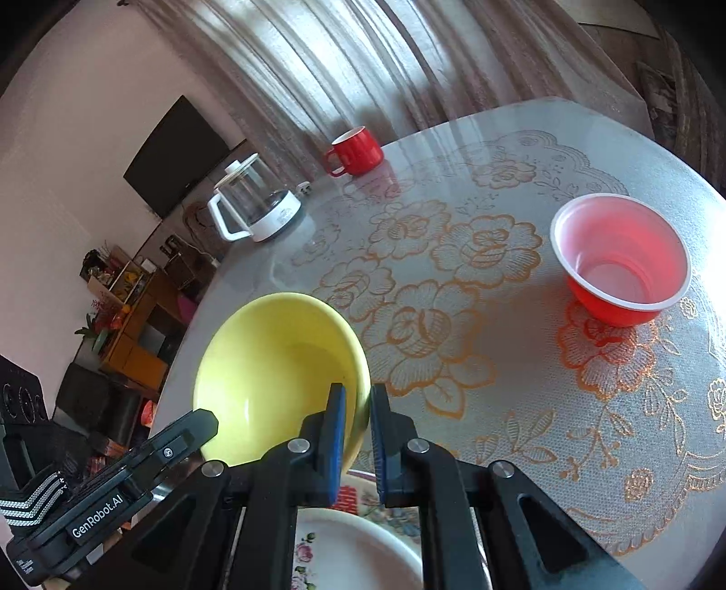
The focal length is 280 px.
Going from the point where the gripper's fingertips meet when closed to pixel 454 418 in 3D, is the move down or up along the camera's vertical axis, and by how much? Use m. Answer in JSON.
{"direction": "down", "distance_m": 0.031}

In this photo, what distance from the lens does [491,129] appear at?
0.392 metres

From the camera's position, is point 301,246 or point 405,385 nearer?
point 405,385

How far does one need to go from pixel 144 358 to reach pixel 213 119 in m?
2.125

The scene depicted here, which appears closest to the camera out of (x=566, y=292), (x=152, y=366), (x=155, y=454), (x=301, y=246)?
(x=155, y=454)

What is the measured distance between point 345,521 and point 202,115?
2.121m

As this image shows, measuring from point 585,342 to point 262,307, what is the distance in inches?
8.56

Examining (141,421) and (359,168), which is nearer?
(359,168)

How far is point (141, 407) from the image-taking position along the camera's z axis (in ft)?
5.948

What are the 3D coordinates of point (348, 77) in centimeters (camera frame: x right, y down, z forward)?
(-4.7, -131.5, 111.6)

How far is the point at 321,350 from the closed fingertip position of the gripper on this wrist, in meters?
0.047

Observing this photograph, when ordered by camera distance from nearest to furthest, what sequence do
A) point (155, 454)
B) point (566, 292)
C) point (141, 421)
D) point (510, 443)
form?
point (155, 454)
point (510, 443)
point (566, 292)
point (141, 421)

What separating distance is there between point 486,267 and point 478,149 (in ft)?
0.916

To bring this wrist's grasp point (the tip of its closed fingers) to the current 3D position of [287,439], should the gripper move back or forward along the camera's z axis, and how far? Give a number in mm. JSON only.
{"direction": "forward", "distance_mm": 26}

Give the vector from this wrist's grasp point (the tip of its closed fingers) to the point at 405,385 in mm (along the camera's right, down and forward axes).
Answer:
(36, 15, 76)

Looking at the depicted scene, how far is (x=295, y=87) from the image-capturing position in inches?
45.87

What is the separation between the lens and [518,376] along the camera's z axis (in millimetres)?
162

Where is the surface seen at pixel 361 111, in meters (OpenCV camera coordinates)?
(0.027, -1.170, 1.278)

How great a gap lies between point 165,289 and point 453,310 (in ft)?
9.756

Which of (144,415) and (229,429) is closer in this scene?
(229,429)

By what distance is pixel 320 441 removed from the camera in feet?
0.264

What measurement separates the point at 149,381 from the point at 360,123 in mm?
2687

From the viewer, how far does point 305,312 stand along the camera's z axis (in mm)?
156

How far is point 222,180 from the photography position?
18.06 inches

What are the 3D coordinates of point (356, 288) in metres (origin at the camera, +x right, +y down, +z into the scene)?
(0.000, -0.031, 0.304)

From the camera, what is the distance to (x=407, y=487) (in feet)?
0.216

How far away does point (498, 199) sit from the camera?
0.274 metres
